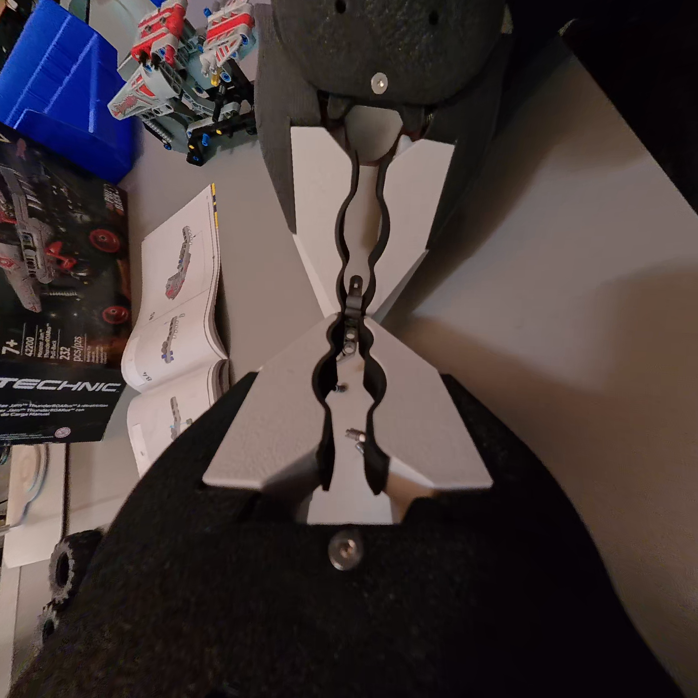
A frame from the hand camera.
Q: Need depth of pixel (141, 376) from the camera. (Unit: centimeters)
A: 28.3 centimeters or so.
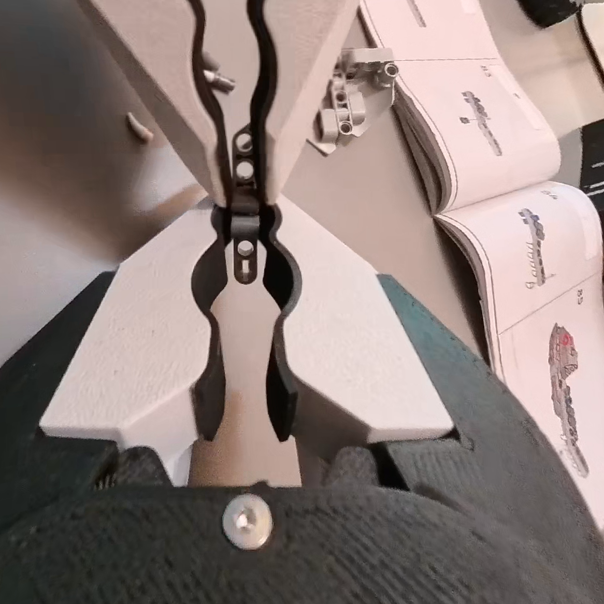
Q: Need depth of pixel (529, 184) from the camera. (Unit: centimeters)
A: 28.2 centimeters or so.
